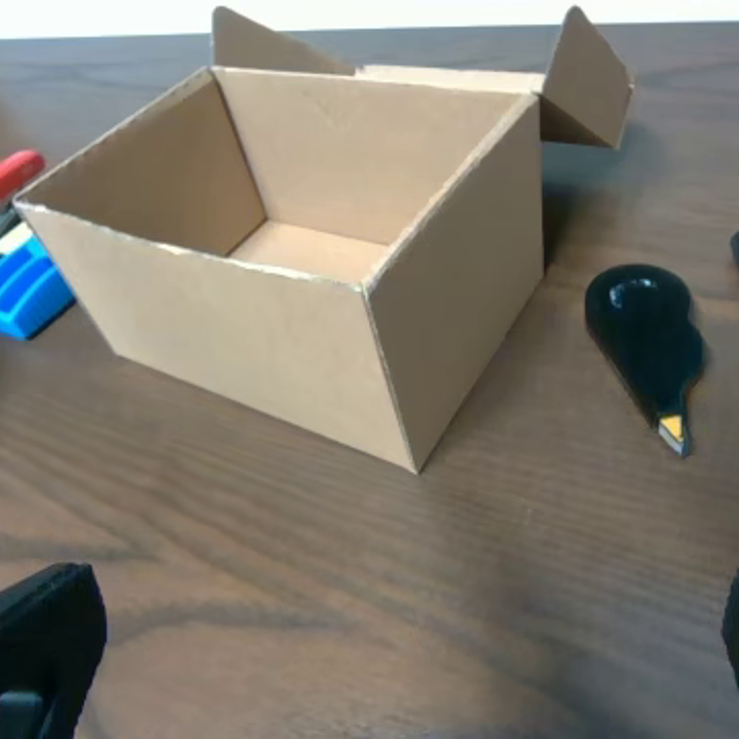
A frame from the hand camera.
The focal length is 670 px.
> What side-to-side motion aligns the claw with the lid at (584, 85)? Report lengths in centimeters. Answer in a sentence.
I'd say 7.8 cm right.
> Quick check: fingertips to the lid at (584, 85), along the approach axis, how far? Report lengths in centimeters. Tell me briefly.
25.3 cm along the approach axis.
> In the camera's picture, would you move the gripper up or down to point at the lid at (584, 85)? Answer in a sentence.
Move the hand up.
